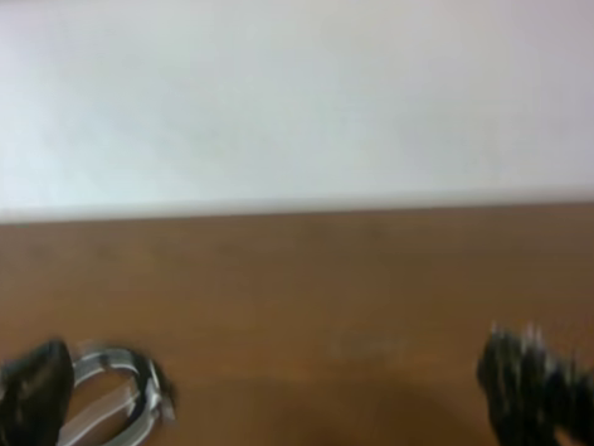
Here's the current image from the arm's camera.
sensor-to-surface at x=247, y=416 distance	360 mm
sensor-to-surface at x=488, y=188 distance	687 mm
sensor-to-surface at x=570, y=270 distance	509 mm
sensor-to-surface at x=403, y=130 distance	640 mm
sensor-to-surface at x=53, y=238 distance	624 mm
